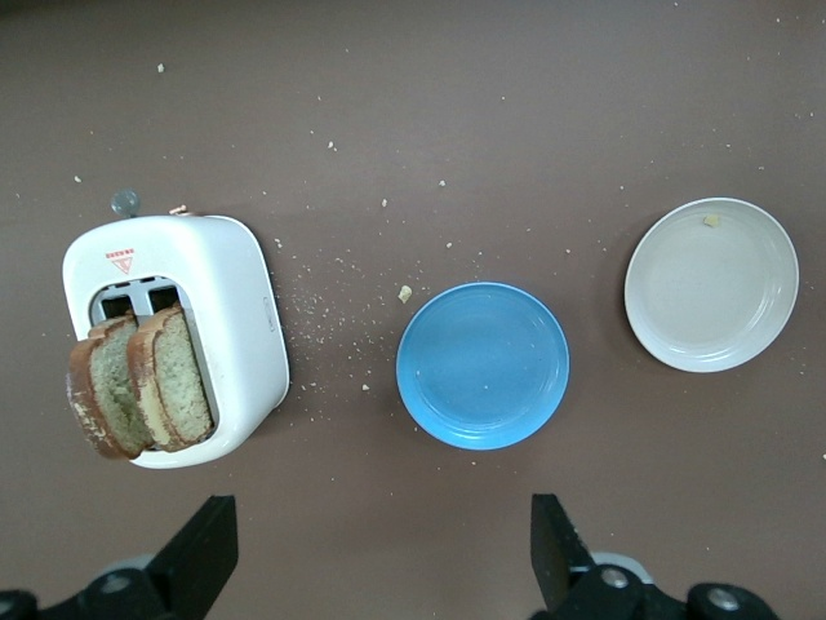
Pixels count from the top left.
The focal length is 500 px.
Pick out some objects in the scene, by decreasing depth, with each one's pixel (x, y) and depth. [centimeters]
1. blue plate: [480, 366]; 59.2 cm
2. white plate: [713, 283]; 57.2 cm
3. white toaster: [214, 266]; 43.4 cm
4. bread slice: [173, 406]; 38.3 cm
5. bread slice: [102, 399]; 37.1 cm

